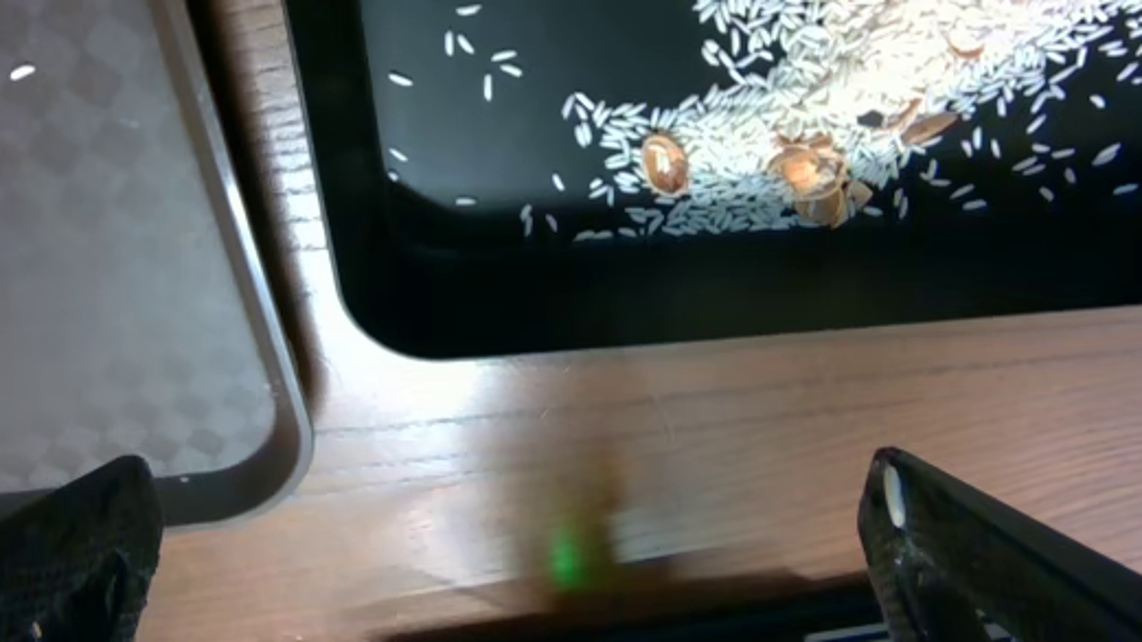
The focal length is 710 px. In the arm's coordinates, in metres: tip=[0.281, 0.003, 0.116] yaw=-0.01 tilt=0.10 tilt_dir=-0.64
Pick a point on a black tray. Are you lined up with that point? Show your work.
Black tray: at (461, 290)
Where the gripper would land: (462, 169)
Offset right in the image: about -0.002 m
Offset up in the image: about -0.034 m
Image right, in the arm's axes = (cos(yaw), sin(yaw)) = (cos(-0.01), sin(-0.01)) = (1.000, -0.010)
Image up, in the arm's axes = (-sin(yaw), cos(yaw)) = (0.010, 1.000)
Move = offset right * image right + offset up * image up = -0.002 * (1.000, -0.010) + (-0.034) * (0.010, 1.000) = (-0.002, -0.034) m
Target = tip + move = (0.281, 0.003) + (-0.002, -0.034) = (0.279, -0.031) m
Length of the move = sqrt((-0.002)^2 + (-0.034)^2) = 0.034 m
Lined up (within 0.02 m)? 0.034 >= 0.02, so no
